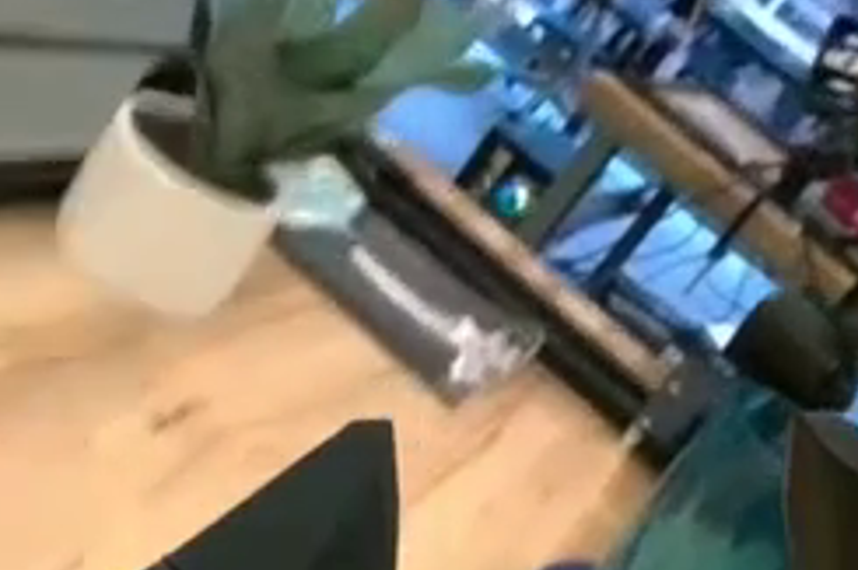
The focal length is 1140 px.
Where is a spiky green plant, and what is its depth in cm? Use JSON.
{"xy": [309, 64], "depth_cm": 54.1}
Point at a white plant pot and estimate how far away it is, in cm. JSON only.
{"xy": [162, 239], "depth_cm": 56.1}
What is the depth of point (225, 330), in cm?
60.8
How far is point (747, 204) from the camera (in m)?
2.048
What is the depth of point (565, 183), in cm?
233.2
